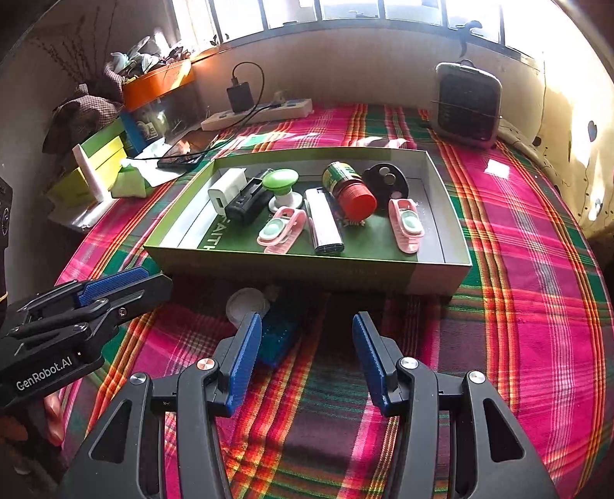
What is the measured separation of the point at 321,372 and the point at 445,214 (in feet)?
0.481

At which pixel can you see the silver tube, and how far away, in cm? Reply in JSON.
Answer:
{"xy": [324, 227], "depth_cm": 18.6}

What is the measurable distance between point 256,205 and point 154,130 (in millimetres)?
548

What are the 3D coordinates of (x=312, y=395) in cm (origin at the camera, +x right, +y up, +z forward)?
(0.3, -8.2, 11.6)

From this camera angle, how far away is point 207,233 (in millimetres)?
217

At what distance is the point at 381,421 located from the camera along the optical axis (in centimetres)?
10.0

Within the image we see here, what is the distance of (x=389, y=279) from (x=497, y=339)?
92 millimetres

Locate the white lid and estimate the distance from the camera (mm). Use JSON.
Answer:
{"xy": [247, 304], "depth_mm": 144}

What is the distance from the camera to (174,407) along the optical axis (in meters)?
0.058

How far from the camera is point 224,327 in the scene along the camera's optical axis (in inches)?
5.98

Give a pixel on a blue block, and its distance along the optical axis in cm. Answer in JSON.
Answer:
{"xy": [279, 335], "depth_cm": 13.1}

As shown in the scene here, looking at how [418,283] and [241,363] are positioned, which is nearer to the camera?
[241,363]

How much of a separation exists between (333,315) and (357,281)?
27mm

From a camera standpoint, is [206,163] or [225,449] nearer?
[225,449]

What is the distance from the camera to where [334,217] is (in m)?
0.203

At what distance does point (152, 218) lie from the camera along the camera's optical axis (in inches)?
10.45

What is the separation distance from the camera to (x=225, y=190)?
21.0 cm

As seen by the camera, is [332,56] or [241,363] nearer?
[241,363]

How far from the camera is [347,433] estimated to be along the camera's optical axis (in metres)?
0.098

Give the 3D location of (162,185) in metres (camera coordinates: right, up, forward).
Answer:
(-0.233, 0.106, 0.325)
